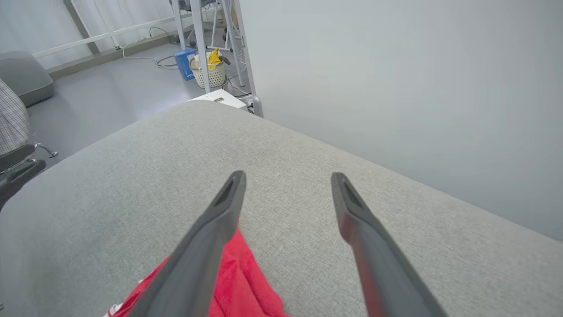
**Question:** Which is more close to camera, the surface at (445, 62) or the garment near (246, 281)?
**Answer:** The garment near (246, 281), it seems.

